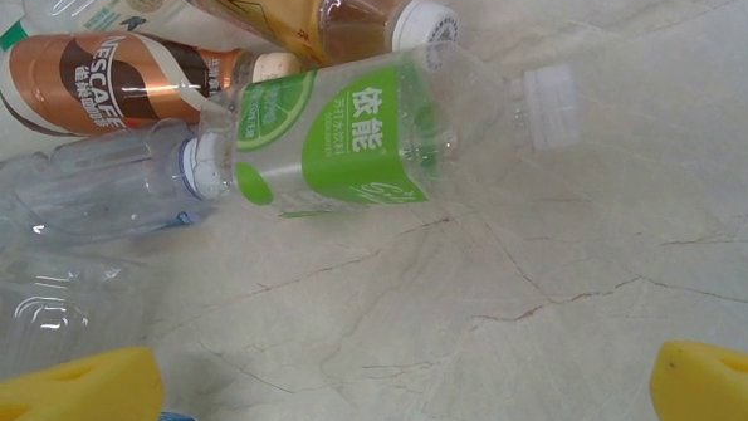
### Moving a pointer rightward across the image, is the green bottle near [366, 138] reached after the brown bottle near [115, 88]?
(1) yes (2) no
1

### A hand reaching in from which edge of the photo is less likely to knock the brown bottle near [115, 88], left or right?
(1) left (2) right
2

